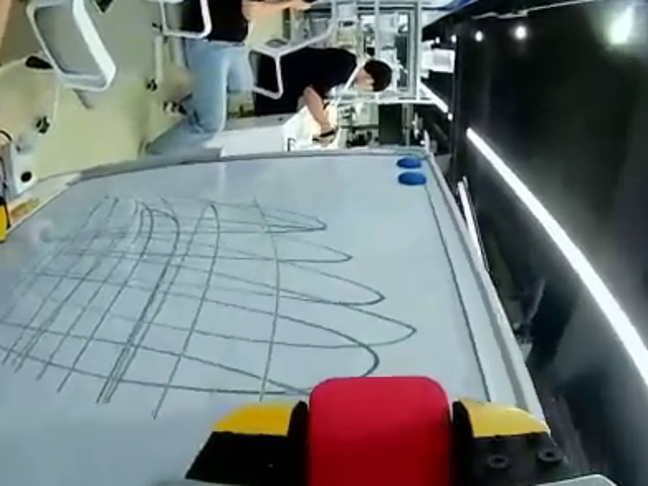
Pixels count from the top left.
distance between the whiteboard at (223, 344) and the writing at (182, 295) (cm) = 6
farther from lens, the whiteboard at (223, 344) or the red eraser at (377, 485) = whiteboard
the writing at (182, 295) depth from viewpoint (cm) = 20
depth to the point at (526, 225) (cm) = 284
